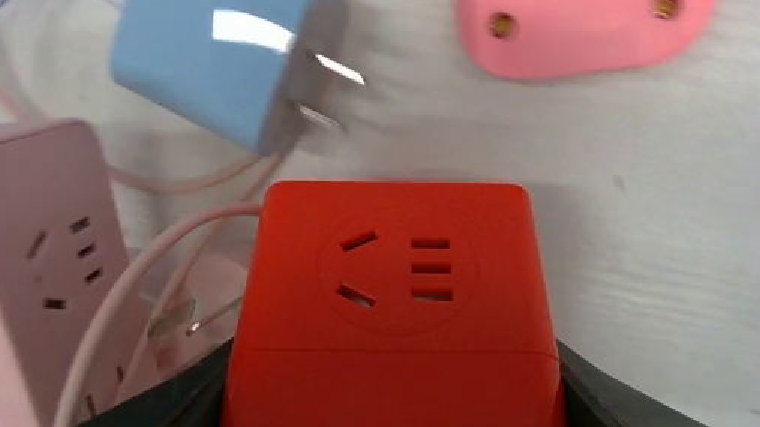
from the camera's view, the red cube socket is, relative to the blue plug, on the right.
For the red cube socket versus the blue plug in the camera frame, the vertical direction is down.
